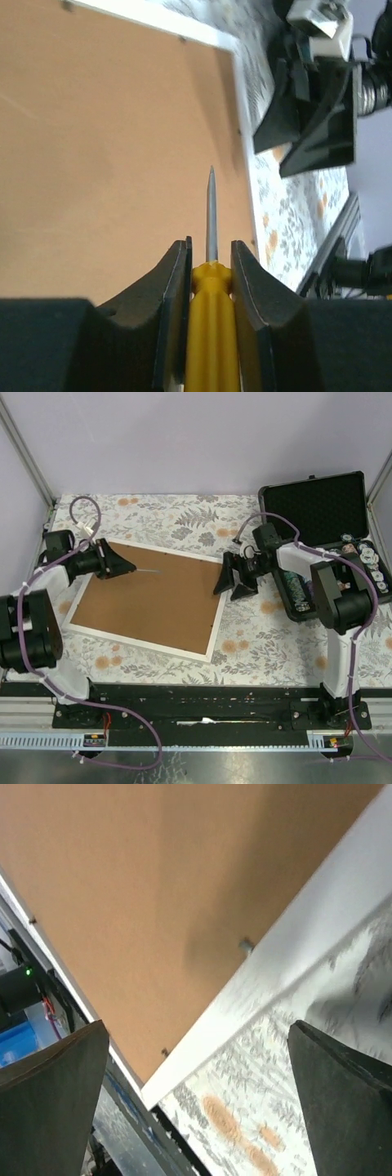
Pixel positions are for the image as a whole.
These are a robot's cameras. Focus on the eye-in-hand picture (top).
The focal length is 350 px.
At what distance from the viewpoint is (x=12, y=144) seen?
19.9 cm

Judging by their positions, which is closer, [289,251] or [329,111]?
[329,111]

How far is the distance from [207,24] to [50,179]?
10.57 inches

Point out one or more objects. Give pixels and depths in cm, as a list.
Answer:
- yellow-handled screwdriver (210, 326): 10.1 cm

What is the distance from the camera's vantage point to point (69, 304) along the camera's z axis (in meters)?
0.04

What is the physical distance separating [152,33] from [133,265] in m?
0.19

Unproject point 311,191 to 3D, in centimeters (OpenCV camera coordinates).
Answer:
(21.6, -0.8, 64.4)

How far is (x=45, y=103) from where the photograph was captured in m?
0.21

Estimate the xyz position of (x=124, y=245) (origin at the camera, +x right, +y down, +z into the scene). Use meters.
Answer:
(-0.051, 0.036, 0.257)

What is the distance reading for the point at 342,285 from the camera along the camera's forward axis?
67.9 centimetres

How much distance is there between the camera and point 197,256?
1.063 feet

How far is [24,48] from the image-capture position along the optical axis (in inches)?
8.23

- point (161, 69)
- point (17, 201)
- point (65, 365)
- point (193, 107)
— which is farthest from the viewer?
point (193, 107)

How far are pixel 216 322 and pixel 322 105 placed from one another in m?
0.29

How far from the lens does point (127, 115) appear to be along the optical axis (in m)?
0.27

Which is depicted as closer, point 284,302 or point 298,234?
point 284,302

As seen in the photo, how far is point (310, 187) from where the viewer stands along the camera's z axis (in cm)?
63.9
